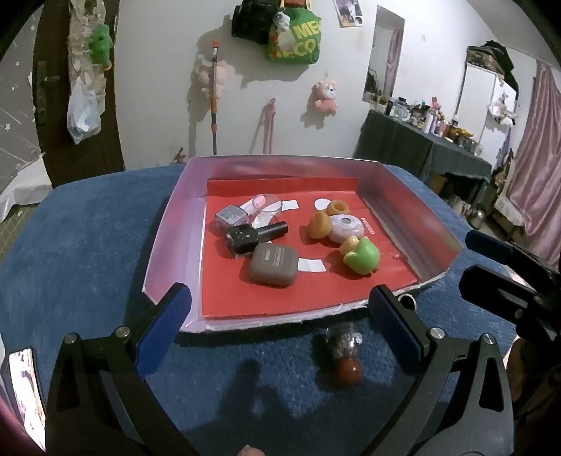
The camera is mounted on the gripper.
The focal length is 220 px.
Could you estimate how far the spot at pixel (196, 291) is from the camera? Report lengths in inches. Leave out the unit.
7.8
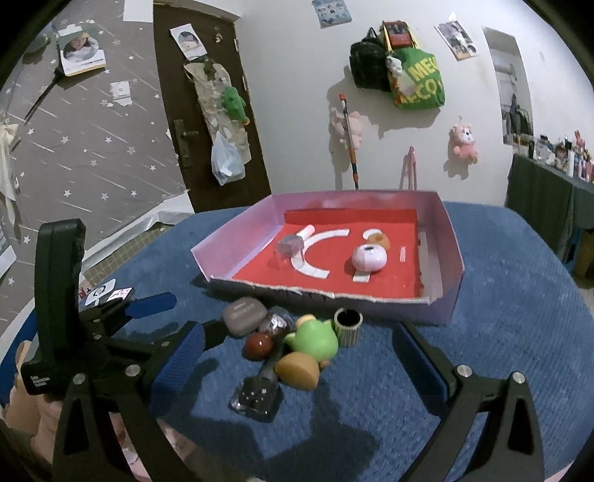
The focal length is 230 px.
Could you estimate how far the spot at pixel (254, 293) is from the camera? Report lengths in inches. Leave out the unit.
10.3
